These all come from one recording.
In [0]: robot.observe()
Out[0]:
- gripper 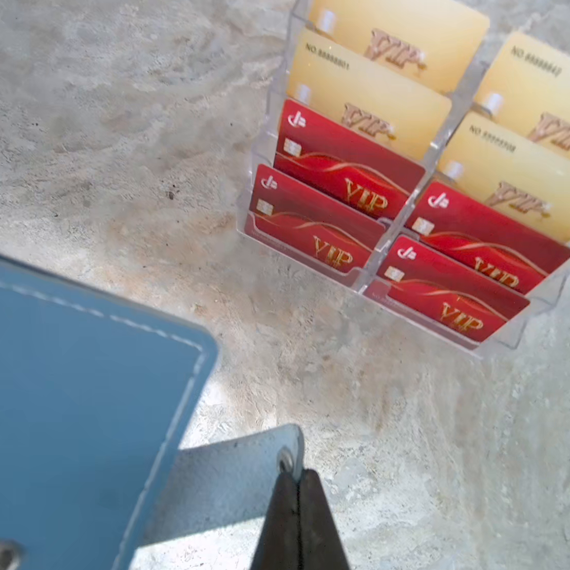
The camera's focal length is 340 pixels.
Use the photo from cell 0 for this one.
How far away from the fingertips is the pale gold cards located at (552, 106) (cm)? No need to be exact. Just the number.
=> 21
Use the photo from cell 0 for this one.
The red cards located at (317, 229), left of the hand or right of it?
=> right
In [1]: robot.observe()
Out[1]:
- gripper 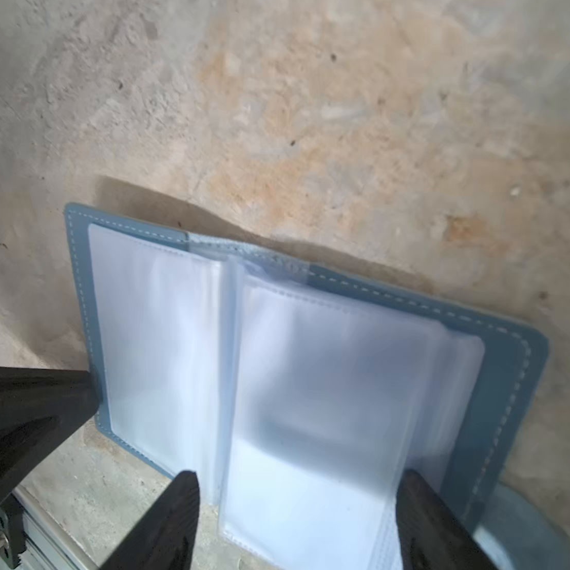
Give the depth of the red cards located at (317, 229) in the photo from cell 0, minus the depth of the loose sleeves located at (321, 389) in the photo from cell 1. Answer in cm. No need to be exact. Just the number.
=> 13
